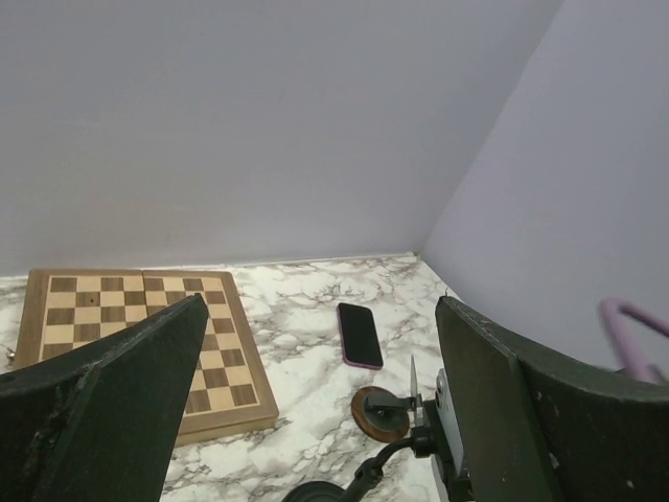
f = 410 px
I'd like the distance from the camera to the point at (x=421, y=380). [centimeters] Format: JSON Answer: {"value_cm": 71.0}
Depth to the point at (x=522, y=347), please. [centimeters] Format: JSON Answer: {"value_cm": 9.5}
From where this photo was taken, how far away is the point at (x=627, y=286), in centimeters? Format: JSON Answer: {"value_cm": 74.4}
